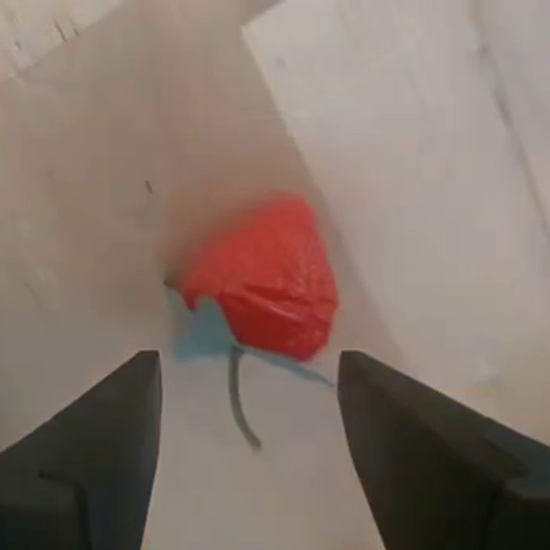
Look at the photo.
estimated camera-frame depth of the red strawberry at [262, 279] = 4.3 inches
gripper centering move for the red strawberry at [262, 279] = left by 0.0 inches / up by 0.8 inches
